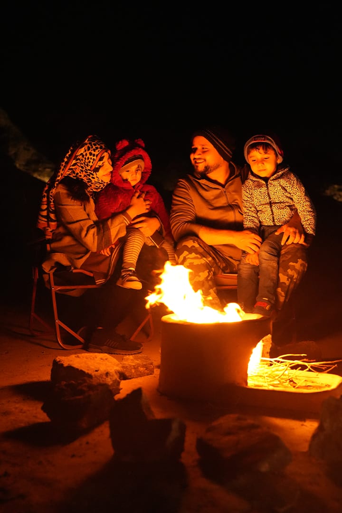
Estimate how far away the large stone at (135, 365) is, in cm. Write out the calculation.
Edges: (120, 367), (154, 367)
Physical span ≈ 28.3 cm
Span in pixels = 154 - 120 = 34 px
Focal length ≈ 490 px
Depth = focal length * physical span / span in pixels = 490 * 28.3 / 34 = 407.9 cm
